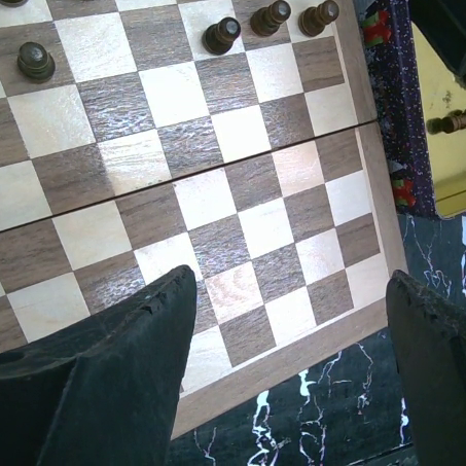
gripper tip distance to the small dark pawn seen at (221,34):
138 millimetres
